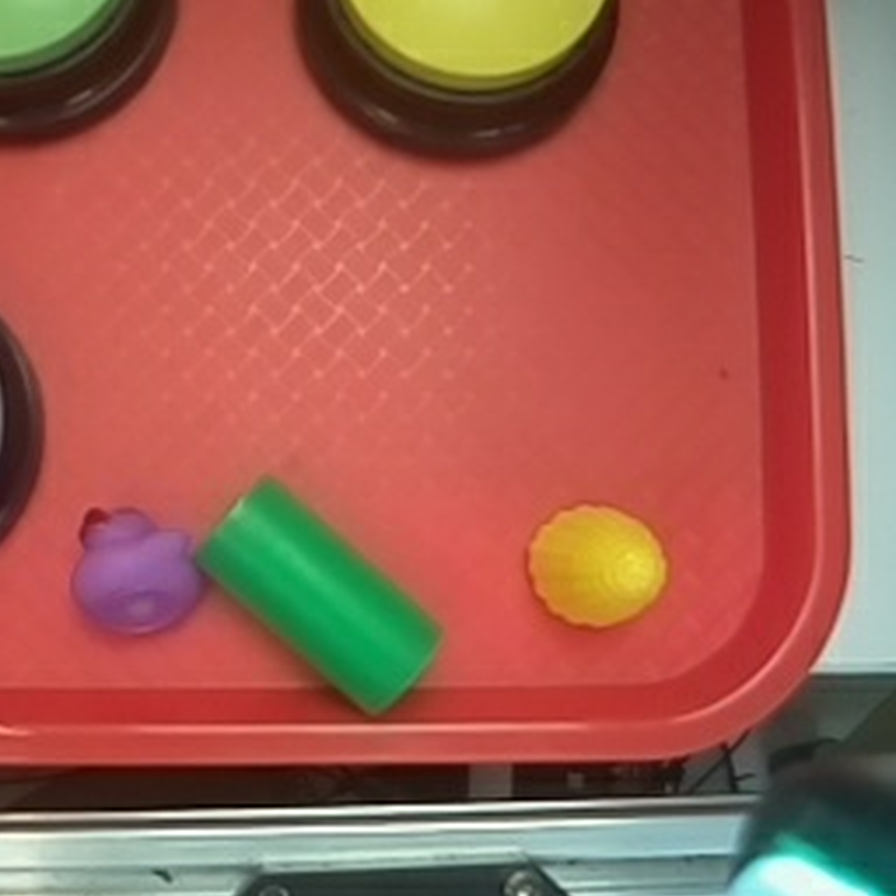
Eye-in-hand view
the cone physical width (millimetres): 34
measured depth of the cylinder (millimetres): 281
